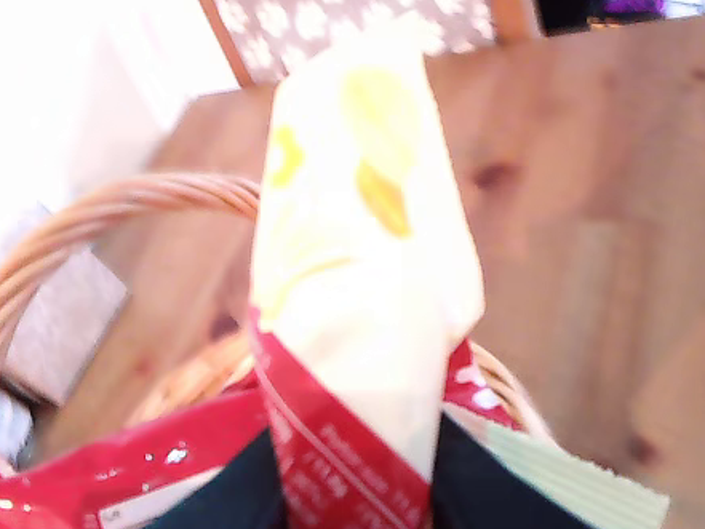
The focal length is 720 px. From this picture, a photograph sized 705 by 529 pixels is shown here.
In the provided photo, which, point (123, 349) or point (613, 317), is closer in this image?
point (613, 317)

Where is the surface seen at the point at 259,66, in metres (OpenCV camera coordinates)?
(-0.100, -0.214, 0.775)

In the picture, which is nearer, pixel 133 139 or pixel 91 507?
pixel 91 507

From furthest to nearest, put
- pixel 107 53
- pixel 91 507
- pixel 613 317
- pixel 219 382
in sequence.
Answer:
1. pixel 107 53
2. pixel 613 317
3. pixel 219 382
4. pixel 91 507

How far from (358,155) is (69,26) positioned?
26.70 inches

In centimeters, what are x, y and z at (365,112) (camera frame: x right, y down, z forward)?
(0.2, -2.1, 9.9)

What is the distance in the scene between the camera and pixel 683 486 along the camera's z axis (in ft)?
1.126

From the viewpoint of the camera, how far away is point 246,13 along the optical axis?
72.6 centimetres

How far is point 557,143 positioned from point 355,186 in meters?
0.453

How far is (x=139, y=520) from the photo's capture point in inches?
4.81

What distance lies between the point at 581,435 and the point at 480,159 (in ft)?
0.767

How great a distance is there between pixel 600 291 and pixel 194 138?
47.6 centimetres

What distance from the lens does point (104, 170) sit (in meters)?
0.718

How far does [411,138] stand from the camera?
100mm

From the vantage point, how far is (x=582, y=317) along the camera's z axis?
0.421 m

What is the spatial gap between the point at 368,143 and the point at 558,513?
0.052m

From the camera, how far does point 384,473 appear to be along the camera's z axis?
8.6cm

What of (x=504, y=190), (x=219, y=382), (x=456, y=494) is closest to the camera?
(x=456, y=494)

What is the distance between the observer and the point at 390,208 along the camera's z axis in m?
0.094

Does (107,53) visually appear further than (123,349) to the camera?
Yes

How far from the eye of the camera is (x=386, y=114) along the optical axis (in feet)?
0.326

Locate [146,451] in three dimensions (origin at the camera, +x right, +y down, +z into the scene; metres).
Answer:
(-0.036, 0.033, 0.126)
